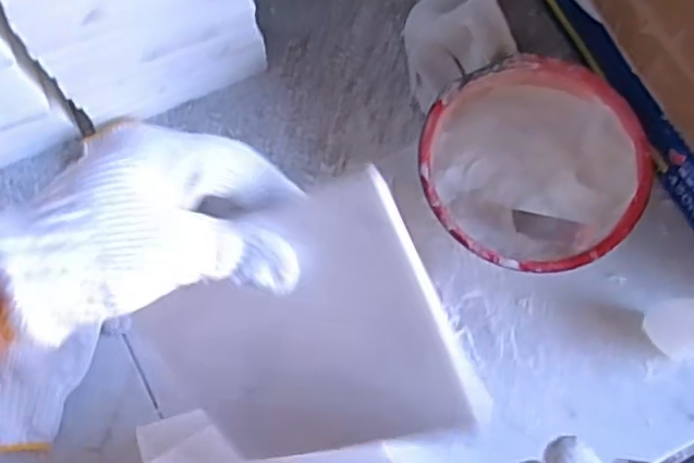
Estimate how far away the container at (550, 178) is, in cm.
52.7
